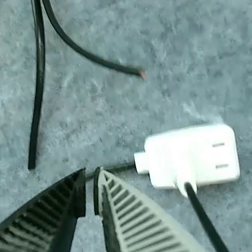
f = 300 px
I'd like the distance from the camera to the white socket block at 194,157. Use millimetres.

It's about 163 millimetres away.

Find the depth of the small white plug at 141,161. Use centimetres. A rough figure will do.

Around 18 centimetres.

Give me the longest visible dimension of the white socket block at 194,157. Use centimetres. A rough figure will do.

Estimated 5 centimetres.

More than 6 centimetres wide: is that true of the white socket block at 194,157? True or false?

false

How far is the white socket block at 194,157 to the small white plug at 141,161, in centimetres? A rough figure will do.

About 3 centimetres apart.

